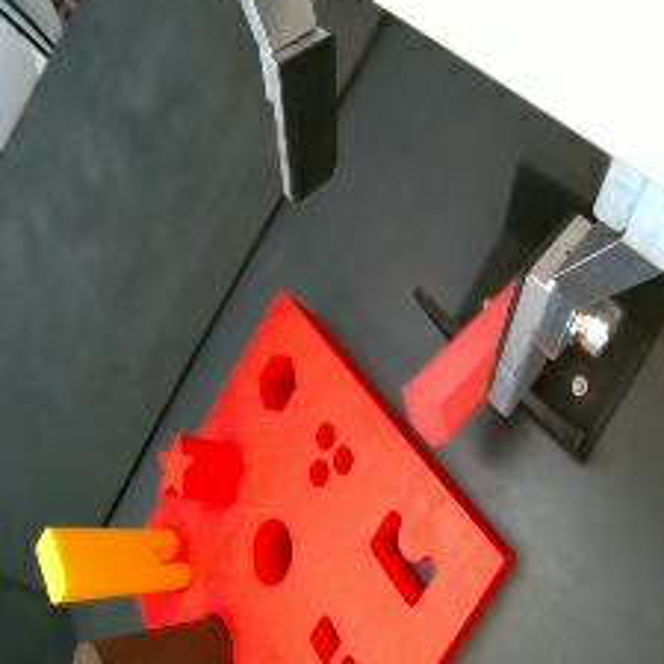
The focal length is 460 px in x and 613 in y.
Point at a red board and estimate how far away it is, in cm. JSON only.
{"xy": [320, 538], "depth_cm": 32.1}
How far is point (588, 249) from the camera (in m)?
0.099
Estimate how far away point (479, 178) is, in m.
0.376
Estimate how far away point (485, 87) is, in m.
0.390
